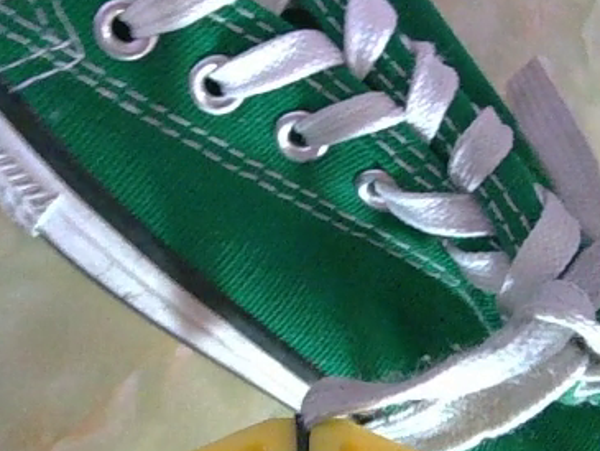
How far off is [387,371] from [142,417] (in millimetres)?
49

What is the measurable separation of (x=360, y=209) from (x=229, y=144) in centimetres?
2.7

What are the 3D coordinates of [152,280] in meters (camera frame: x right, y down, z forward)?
(-0.025, 0.009, 0.109)

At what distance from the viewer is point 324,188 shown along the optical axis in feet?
0.389

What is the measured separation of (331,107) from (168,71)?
28 millimetres

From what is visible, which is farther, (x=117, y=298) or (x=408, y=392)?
(x=117, y=298)

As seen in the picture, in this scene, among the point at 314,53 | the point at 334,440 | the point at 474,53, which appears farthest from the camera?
the point at 474,53

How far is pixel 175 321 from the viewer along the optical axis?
11.5 cm

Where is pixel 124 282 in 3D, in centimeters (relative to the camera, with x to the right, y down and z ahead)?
(-3.1, 1.0, 11.2)

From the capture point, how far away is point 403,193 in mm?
109

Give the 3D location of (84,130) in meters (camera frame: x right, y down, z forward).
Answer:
(-0.034, -0.015, 0.102)

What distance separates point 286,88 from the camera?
0.108 meters

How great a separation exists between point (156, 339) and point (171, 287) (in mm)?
25

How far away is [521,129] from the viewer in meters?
0.127

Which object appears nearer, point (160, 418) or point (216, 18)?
point (216, 18)

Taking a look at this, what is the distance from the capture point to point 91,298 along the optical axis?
12.5 cm

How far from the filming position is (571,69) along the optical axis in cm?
19.3

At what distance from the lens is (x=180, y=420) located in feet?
0.425

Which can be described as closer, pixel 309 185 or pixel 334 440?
pixel 334 440

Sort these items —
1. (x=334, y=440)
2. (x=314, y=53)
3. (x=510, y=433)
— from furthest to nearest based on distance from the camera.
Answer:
(x=510, y=433)
(x=314, y=53)
(x=334, y=440)

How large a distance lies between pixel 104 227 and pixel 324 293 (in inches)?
1.56

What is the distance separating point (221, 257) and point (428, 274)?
0.042m

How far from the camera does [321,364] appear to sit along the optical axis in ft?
0.377
